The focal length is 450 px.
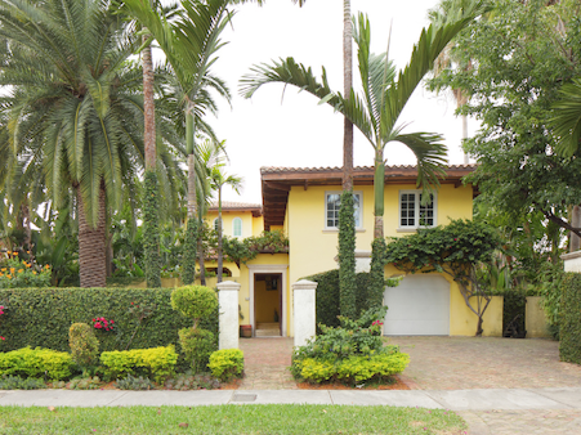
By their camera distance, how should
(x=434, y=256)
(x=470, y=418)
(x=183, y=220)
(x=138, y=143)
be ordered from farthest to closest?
(x=183, y=220)
(x=434, y=256)
(x=138, y=143)
(x=470, y=418)

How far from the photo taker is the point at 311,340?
8.71 meters

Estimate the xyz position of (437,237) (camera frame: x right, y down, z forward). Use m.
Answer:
(4.80, 0.66, 15.29)

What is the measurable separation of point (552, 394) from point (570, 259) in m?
4.92

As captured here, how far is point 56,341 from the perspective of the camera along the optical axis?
8598 mm

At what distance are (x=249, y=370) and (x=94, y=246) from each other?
5604 mm

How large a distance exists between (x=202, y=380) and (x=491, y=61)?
10.4 metres

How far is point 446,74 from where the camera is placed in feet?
41.5

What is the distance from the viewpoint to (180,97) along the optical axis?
10634 millimetres

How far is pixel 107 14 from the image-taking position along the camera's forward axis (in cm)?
1109

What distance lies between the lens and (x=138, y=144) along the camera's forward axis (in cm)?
1229

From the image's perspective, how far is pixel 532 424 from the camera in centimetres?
626

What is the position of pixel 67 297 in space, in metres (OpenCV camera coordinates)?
(-4.41, 1.60, 8.63)

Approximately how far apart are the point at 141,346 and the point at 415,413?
5172 millimetres

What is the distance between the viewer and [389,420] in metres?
6.10

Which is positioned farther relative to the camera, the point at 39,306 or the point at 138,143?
the point at 138,143

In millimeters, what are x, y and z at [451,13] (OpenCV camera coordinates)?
(3068, -3919, 8935)

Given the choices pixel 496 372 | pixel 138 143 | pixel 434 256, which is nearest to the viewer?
pixel 496 372

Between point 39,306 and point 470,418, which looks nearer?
point 470,418

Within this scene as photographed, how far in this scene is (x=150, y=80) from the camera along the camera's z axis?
34.1 ft

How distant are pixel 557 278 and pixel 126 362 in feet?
40.5

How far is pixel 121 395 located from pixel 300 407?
10.1ft

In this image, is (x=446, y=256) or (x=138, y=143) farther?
(x=446, y=256)
